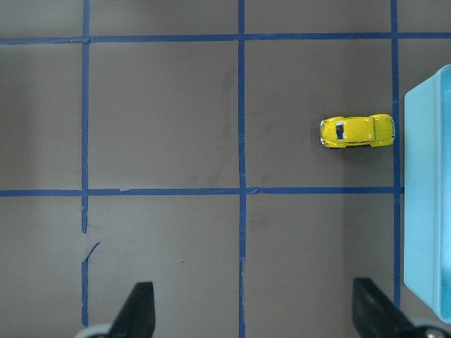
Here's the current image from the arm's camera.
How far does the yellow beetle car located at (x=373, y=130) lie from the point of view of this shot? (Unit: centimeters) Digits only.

47.3

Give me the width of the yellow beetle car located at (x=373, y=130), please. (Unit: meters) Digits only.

0.042

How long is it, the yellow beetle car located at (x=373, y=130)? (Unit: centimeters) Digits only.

10.6

